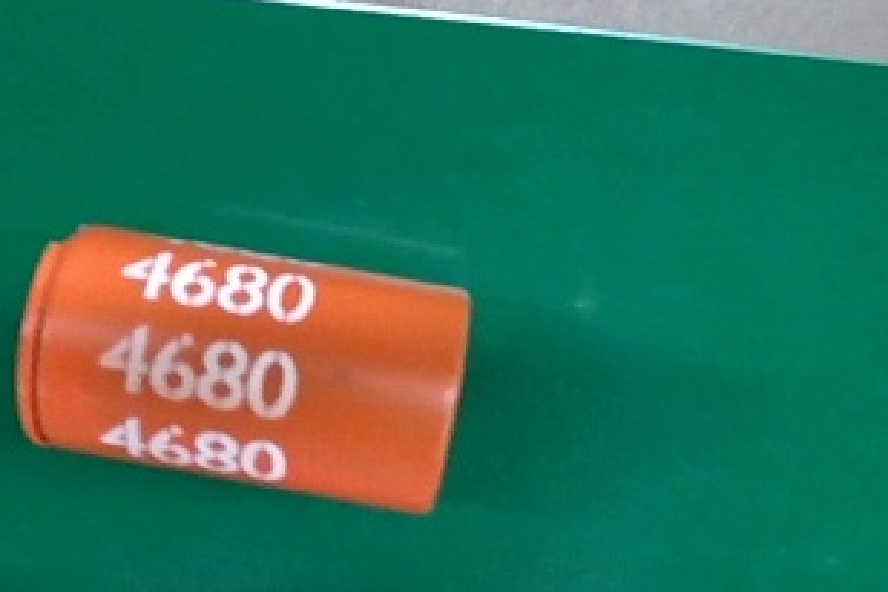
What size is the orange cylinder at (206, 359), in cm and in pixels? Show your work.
Physical size ≈ 7.5 cm
Edges: (24, 328), (455, 403)
Size in pixels = √((455 - 24)² + (403 - 328)²) = 437 px
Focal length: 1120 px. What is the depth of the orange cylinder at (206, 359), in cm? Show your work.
Distance = focal length · physical size / size in pixels = 1120 · 7.5 / 437 = 19.2 cm
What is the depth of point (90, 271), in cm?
19.3
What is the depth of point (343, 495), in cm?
20.0
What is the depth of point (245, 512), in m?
0.24
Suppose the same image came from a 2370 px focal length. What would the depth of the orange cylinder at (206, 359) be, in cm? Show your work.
Distance = focal length · physical size / size in pixels = 2370 · 7.5 / 437 = 40.7 cm
